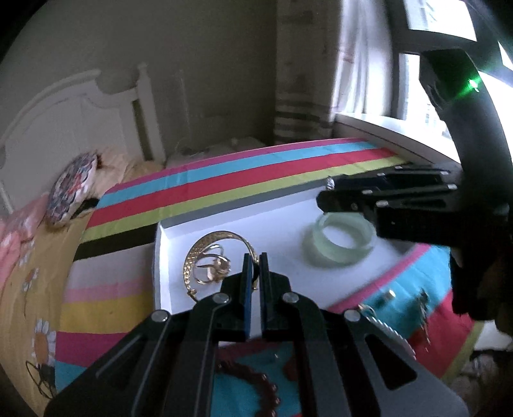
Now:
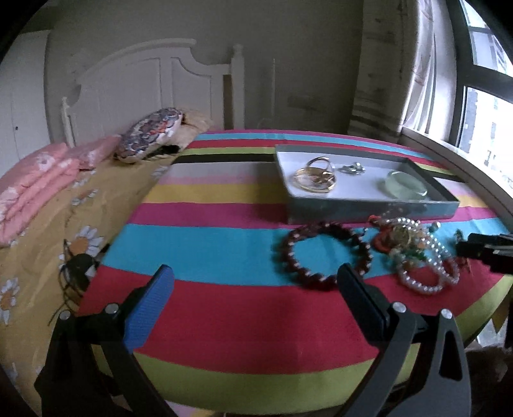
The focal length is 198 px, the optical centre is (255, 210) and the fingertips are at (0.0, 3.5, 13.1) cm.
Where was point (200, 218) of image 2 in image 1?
[99, 357]
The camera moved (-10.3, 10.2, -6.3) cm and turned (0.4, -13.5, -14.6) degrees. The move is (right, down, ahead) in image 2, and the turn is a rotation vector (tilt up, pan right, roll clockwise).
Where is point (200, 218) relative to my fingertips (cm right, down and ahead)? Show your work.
Match in image 1: (99, 357)
Lens distortion: too large to triangulate
Estimated depth ~ 21.1 cm
Right of the camera = (x - centre x) * depth / focal length = (200 - 255) * 21.1 / 198 = -5.9 cm
Down from the camera = (y - centre y) * depth / focal length = (218 - 210) * 21.1 / 198 = 0.9 cm
Offset = (right, down, depth) - fingertips = (-5.9, 0.9, 21.1) - (0.0, 3.5, 13.1) = (-5.9, -2.6, 8.0) cm
Between the fingers? no
